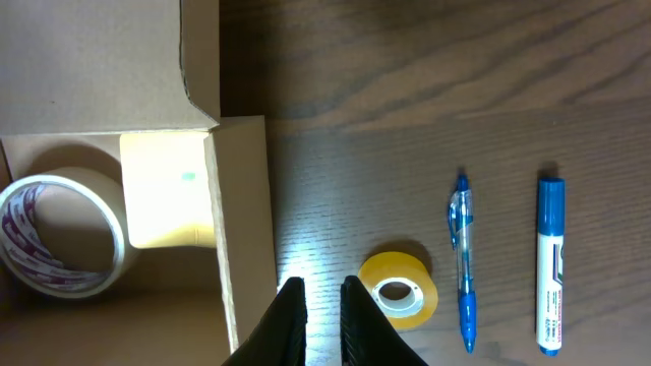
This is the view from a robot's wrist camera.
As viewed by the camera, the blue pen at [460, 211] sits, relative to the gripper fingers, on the right.
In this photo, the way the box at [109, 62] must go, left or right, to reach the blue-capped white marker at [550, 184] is right.
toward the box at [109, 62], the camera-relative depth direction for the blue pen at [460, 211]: closer
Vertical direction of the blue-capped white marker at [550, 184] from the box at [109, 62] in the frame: down
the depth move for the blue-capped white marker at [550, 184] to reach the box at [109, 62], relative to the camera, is closer
